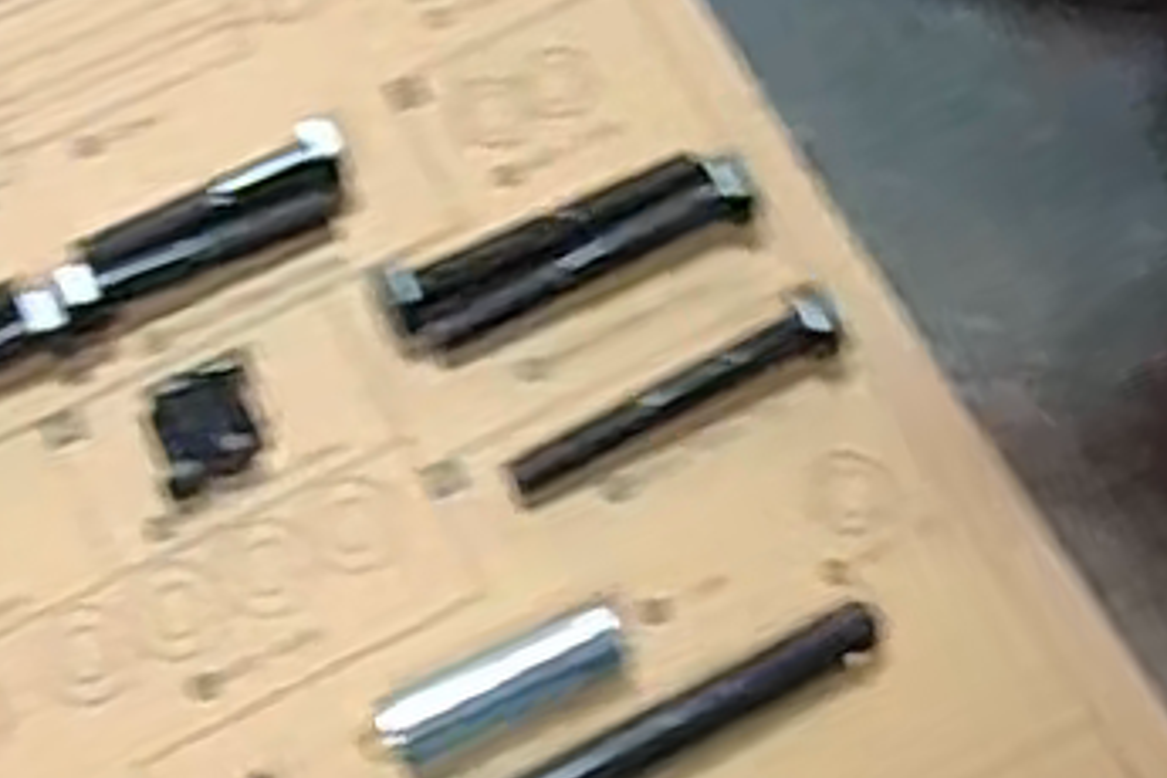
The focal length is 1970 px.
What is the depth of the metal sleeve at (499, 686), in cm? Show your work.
Endpoints: (379, 746), (626, 634)
True span ~ 5.3 cm
Span in the image = sqrt((626 - 379)**2 + (746 - 634)**2) = 271 px
Depth = focal length * true span / span in the image = 1970 * 5.3 / 271 = 38.5 cm
